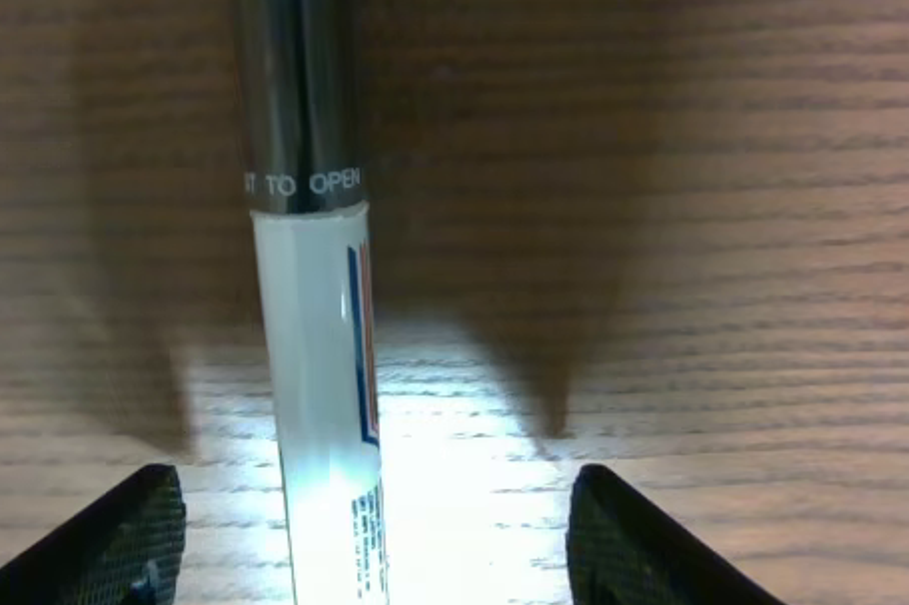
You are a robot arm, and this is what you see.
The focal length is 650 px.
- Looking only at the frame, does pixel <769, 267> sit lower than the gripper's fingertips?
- No.
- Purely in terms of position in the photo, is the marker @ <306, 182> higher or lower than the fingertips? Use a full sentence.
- In the photo, the marker @ <306, 182> appears higher than the fingertips.
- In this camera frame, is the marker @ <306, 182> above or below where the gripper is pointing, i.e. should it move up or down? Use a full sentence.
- Seen from the hand camera, aiming at the marker @ <306, 182> calls for a shift up.
